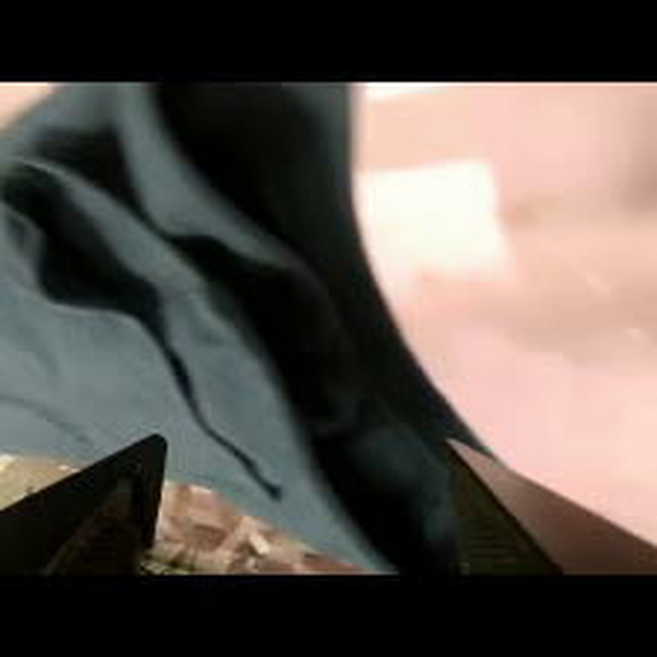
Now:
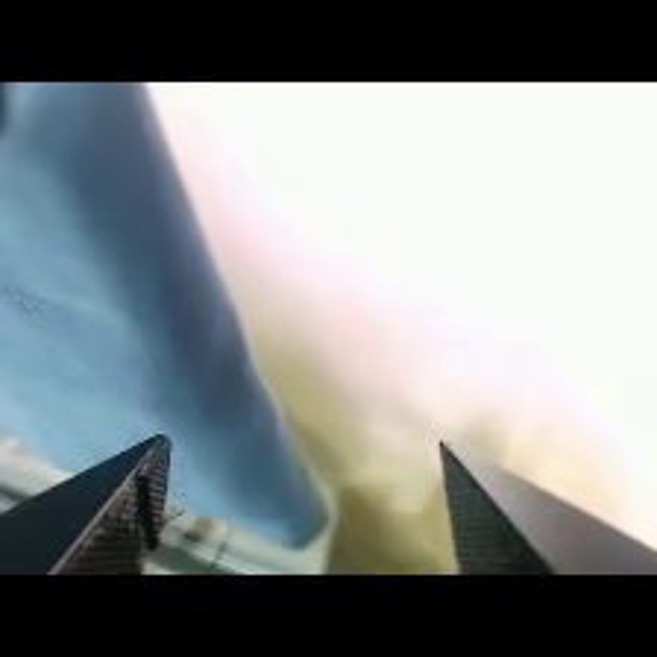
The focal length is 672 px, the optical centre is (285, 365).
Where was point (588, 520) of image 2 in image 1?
on the gripper
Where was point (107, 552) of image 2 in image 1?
on the gripper
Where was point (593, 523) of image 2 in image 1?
on the gripper
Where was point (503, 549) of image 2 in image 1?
on the gripper
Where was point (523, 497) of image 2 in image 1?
on the gripper
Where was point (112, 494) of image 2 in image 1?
on the gripper
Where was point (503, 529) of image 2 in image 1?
on the gripper
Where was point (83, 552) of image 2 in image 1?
on the gripper
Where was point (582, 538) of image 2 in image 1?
on the gripper
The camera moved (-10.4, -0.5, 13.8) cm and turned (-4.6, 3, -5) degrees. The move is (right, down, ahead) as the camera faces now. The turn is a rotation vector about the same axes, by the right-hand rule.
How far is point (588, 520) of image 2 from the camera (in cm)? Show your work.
In image 1: it moves with the camera, so can't triangulate
Estimated depth ≈ 13.9 cm
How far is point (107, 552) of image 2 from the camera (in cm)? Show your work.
In image 1: it moves with the camera, so can't triangulate
Estimated depth ≈ 15.3 cm
